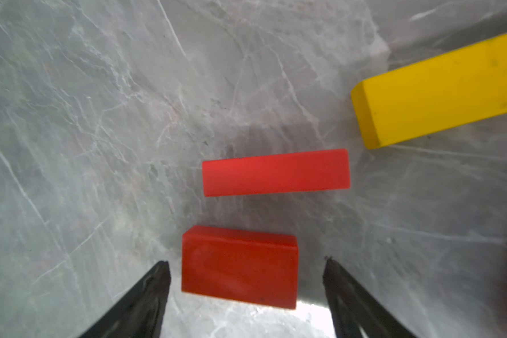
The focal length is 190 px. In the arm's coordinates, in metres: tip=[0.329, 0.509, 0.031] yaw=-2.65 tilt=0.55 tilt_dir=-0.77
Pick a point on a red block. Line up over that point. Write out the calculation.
Red block: pixel (240, 267)
Going straight down, the gripper lands at: (240, 272)
Offset right in the picture ≈ 0.000 m
Offset up in the picture ≈ 0.002 m
Picture right, in the arm's axes = (cos(yaw), sin(yaw)) = (cos(-2.65), sin(-2.65)) = (-0.882, -0.472)
Picture up, in the arm's axes = (-sin(yaw), cos(yaw)) = (0.472, -0.882)
Move = offset right × picture right + offset up × picture up = 0.000 × (-0.882, -0.472) + 0.002 × (0.472, -0.882) = (0.001, -0.002) m
Target = tip + move = (0.329, 0.509) + (0.001, -0.002) = (0.330, 0.507) m
Length of the move = √(0.001² + (-0.002)²) = 0.002 m
Lined up before the move (within 0.02 m)? 0.002 < 0.02, so yes
